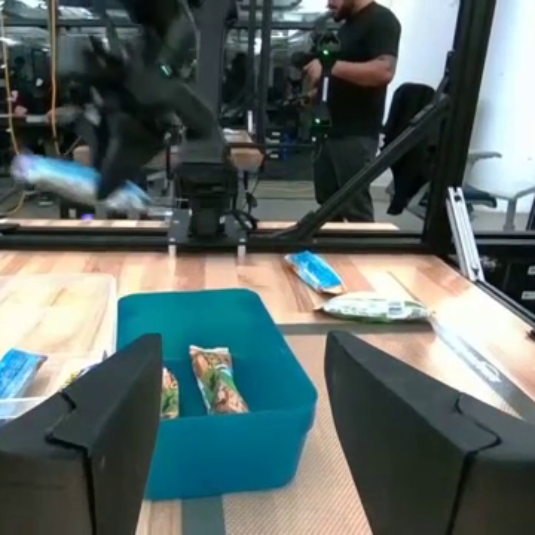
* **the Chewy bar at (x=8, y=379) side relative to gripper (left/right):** left
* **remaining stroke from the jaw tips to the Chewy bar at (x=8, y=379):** 229mm
